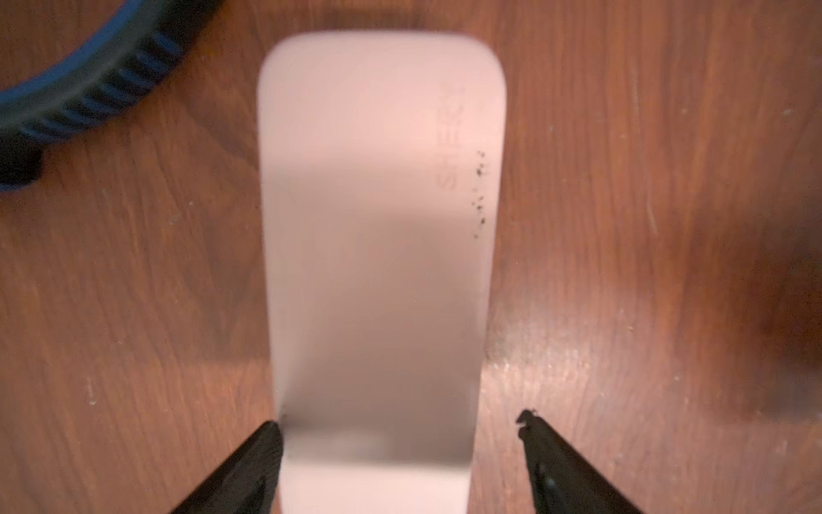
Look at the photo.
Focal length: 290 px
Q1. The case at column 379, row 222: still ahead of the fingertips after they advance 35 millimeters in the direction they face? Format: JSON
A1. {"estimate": false}

